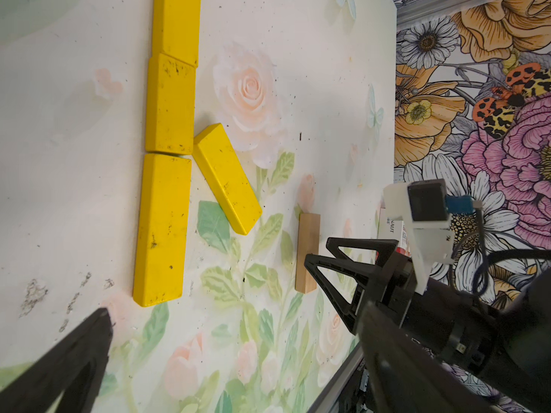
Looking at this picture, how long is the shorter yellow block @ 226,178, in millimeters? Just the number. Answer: 90
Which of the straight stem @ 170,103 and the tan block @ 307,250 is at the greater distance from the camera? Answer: tan block
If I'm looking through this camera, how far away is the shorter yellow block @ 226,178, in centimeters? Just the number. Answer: 20.1
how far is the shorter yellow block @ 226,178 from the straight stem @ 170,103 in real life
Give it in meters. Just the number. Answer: 0.068
